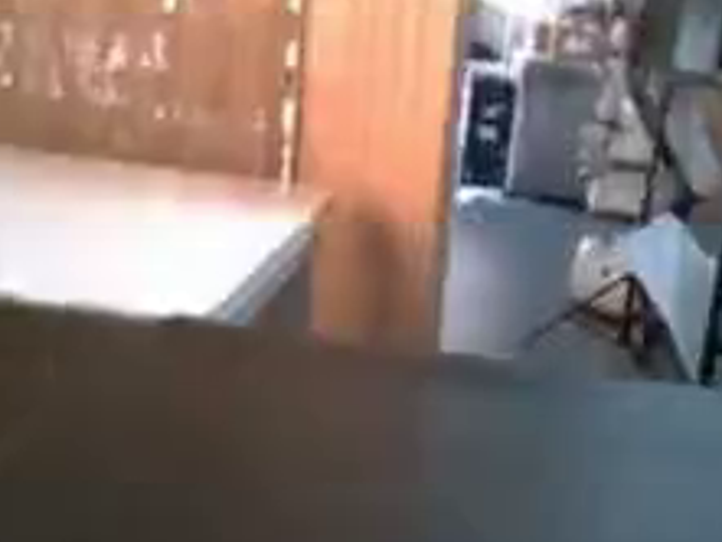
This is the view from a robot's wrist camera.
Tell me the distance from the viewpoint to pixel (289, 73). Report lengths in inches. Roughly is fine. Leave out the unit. 56
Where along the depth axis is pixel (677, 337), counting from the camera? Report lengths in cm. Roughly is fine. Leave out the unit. 334
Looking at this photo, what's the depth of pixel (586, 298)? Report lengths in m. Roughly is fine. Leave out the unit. 3.94
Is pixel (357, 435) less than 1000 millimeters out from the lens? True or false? true
